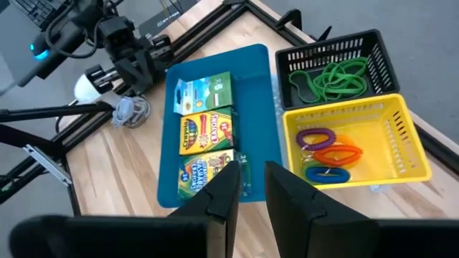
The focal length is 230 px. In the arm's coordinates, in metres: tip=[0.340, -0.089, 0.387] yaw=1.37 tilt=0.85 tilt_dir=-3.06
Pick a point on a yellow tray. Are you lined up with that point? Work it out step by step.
Yellow tray: pixel (401, 136)
Going straight down, the gripper lands at: (297, 223)
Gap right in the picture ≈ 0.151 m
Gap up in the picture ≈ 0.090 m
Picture right, in the arm's axes = (cos(yaw), sin(yaw)) = (cos(1.37), sin(1.37)) = (0.199, 0.980)
Picture up, in the arm's axes = (-sin(yaw), cos(yaw)) = (-0.980, 0.199)
Move = gap right · picture right + gap up · picture up = 0.151 · (0.199, 0.980) + 0.090 · (-0.980, 0.199) = (-0.058, 0.166) m
New position = tip + move = (0.340, -0.089) + (-0.058, 0.166) = (0.282, 0.077) m
Length of the move = √((-0.058)² + 0.166²) = 0.176 m
Lined up (within 0.02 m)? 0.176 ≥ 0.02, so no
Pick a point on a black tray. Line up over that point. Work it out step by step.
Black tray: pixel (315, 49)
Going straight down, the gripper lands at: (297, 223)
Gap right in the picture ≈ 0.069 m
Gap up in the picture ≈ 0.250 m
Picture right, in the arm's axes = (cos(yaw), sin(yaw)) = (cos(1.37), sin(1.37)) = (0.199, 0.980)
Picture up, in the arm's axes = (-sin(yaw), cos(yaw)) = (-0.980, 0.199)
Move = gap right · picture right + gap up · picture up = 0.069 · (0.199, 0.980) + 0.250 · (-0.980, 0.199) = (-0.231, 0.117) m
New position = tip + move = (0.340, -0.089) + (-0.231, 0.117) = (0.109, 0.028) m
Length of the move = √((-0.231)² + 0.117²) = 0.259 m
Lined up before moving (within 0.02 m)? 0.259 ≥ 0.02, so no
